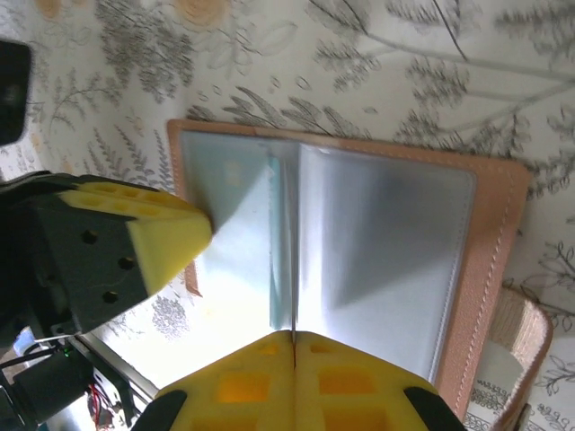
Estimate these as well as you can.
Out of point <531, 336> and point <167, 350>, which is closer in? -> point <531, 336>
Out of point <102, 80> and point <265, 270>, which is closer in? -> point <265, 270>
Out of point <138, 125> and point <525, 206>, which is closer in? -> point <525, 206>
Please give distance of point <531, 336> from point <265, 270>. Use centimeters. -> 10.9
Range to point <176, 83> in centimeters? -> 17.6
